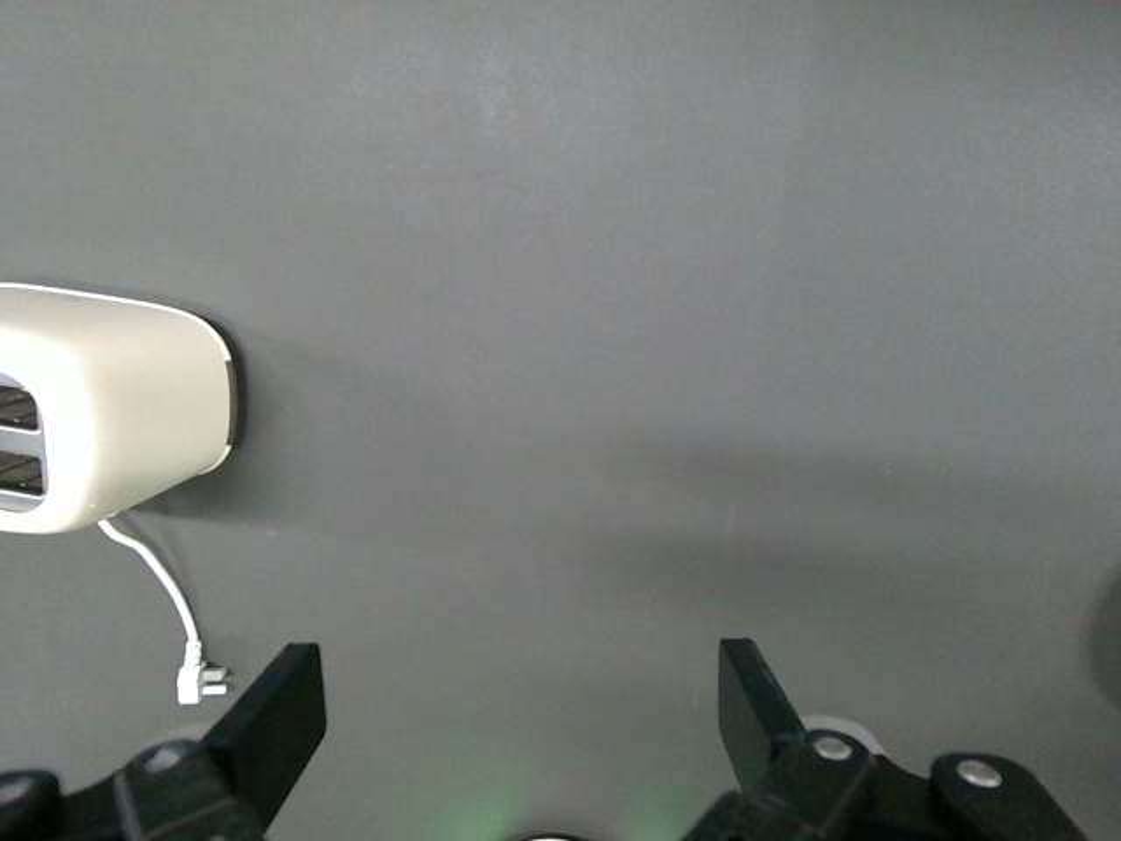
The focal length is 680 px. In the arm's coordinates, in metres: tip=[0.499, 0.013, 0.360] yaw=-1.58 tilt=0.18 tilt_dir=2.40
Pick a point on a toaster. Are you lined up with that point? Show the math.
Toaster: at (107, 431)
Going straight down, the gripper lands at: (610, 403)
Gap right in the picture ~ -0.293 m
Gap up in the picture ~ 0.010 m (as if seen from straight overhead; perspective puts the point's pixel below the landing spot)
Picture right, in the arm's axes = (cos(yaw), sin(yaw)) = (cos(-1.58), sin(-1.58)) = (-0.009, -1.000)
Picture up, in the arm's axes = (-sin(yaw), cos(yaw)) = (1.000, -0.009)
Move = gap right * picture right + gap up * picture up = -0.293 * (-0.009, -1.000) + 0.010 * (1.000, -0.009) = (0.013, 0.293) m
Goal = tip + move = (0.499, 0.013) + (0.013, 0.293) = (0.512, 0.306) m
Length of the move = sqrt(0.013**2 + 0.293**2) = 0.293 m
Lined up (within 0.02 m)? 0.293 >= 0.02, so no
